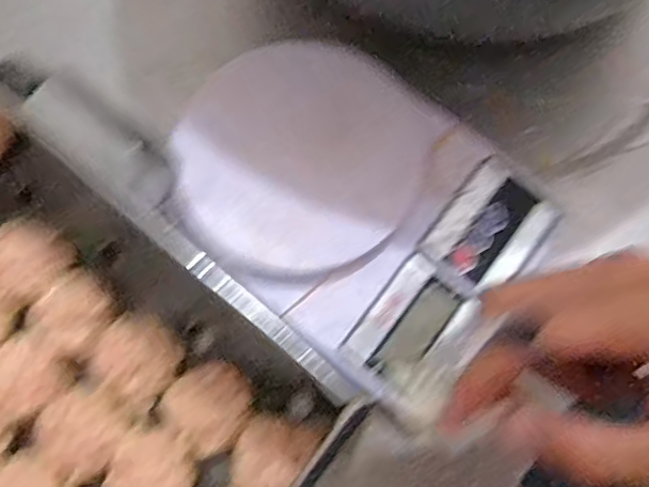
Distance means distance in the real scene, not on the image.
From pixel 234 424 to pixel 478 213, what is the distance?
0.576 feet

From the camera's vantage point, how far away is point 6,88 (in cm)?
30.8

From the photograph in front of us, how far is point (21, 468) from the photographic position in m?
0.316

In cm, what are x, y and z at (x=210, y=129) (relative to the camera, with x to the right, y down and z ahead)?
(-6.3, -6.3, 33.6)

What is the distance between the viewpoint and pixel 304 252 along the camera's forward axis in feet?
1.069

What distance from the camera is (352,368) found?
0.321 meters

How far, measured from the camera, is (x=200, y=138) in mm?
336

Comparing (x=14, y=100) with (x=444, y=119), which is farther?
(x=444, y=119)

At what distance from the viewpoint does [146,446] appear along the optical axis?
308 mm

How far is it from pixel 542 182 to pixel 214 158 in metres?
0.190

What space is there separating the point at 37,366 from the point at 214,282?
135 mm

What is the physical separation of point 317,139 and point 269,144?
27 millimetres

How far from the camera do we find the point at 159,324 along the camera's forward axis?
0.324 meters

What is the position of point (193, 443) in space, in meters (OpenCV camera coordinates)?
(-0.066, 0.101, 0.308)

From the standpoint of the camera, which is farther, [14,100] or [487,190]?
[487,190]

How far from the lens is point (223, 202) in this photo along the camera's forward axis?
0.331 metres

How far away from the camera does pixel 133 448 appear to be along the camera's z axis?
309mm

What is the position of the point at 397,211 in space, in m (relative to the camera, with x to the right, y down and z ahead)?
(0.041, -0.018, 0.332)

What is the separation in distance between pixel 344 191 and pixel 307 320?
0.242 ft

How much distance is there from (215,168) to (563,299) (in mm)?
201
